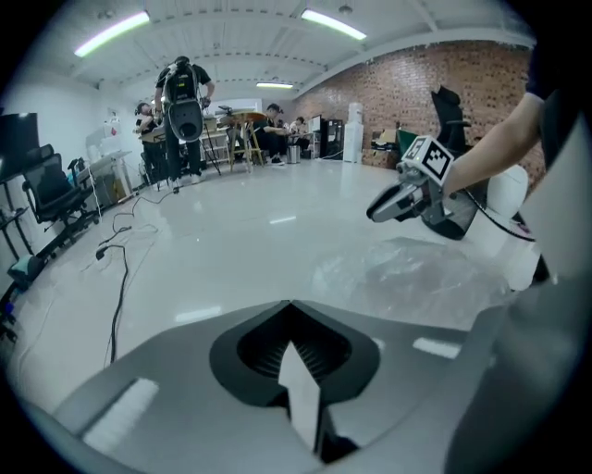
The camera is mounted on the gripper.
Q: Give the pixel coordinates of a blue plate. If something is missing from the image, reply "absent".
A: absent
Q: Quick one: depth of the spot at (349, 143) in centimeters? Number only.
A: 262.0
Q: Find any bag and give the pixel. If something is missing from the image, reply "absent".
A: (416, 277)
